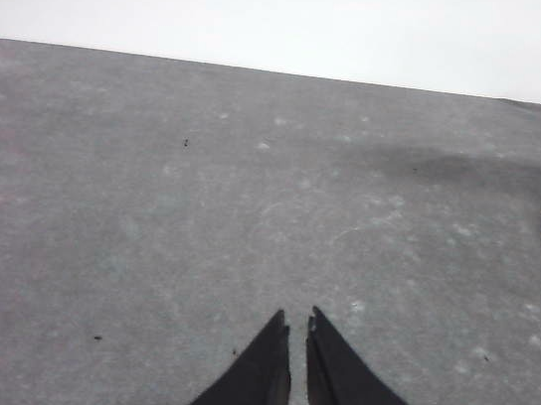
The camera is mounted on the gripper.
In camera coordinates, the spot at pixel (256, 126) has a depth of 518 millimetres.
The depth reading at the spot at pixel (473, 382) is 245 millimetres.
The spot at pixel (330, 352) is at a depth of 99 millimetres.
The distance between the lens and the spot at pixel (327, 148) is 491 millimetres.
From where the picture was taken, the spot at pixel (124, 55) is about 689 millimetres away.
